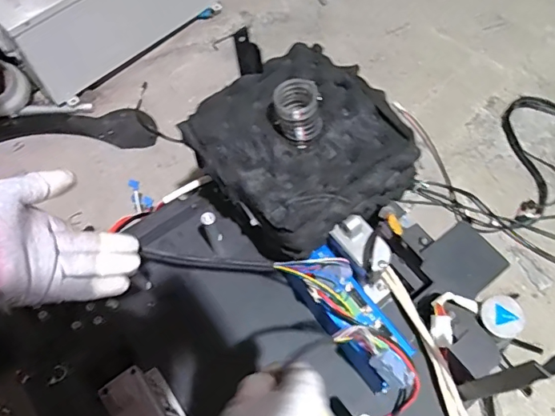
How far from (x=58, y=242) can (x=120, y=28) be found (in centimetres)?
66.0

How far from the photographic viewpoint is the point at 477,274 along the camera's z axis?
2.012 feet

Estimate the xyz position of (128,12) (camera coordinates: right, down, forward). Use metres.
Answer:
(-0.284, -0.374, 0.893)

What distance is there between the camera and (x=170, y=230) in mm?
624

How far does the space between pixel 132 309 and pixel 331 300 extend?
0.251 meters

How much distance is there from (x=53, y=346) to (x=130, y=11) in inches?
25.03

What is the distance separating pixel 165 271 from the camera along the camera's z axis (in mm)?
601

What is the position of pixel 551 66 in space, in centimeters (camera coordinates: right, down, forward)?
(55.9, -28.9, 94.5)

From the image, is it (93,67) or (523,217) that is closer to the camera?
(523,217)

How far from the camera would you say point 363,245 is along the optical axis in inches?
19.62

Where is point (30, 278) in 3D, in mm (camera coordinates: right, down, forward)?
(-178, 51, 343)

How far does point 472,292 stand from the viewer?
0.604 m

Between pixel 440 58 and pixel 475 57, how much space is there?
7.3 cm

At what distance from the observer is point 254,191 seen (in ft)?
1.585

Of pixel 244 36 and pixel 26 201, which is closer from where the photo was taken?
pixel 26 201

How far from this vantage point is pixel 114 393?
432mm

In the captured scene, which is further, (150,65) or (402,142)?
(150,65)

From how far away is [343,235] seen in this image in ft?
1.637

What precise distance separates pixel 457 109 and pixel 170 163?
0.561 m

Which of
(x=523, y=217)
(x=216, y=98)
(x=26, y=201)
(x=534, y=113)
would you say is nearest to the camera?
(x=26, y=201)

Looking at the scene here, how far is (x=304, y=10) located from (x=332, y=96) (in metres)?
0.616

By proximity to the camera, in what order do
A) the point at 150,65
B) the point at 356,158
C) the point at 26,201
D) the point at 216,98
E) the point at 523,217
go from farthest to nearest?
the point at 150,65 → the point at 523,217 → the point at 216,98 → the point at 356,158 → the point at 26,201

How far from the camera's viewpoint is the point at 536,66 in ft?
3.119
